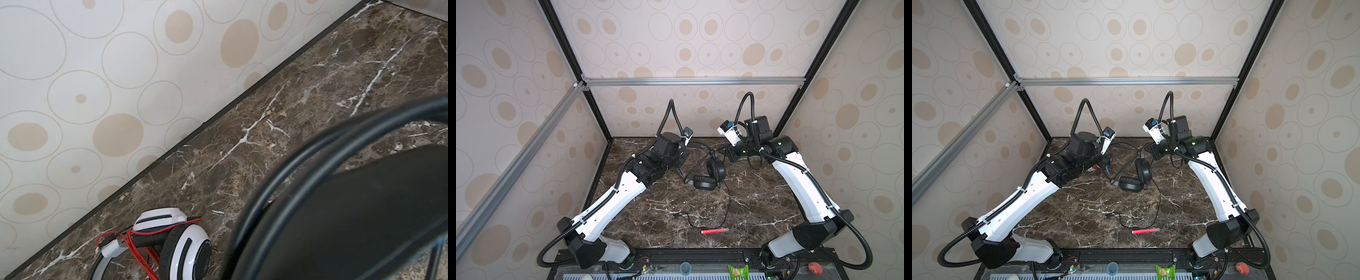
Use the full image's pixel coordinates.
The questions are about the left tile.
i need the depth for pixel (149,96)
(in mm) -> 550 mm
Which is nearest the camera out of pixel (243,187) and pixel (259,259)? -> pixel (259,259)
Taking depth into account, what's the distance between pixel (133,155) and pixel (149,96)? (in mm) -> 146 mm
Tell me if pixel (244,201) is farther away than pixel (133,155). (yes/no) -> no
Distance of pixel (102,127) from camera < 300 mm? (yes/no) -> no
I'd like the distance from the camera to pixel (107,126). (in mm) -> 536 mm
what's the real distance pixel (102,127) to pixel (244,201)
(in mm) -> 323 mm
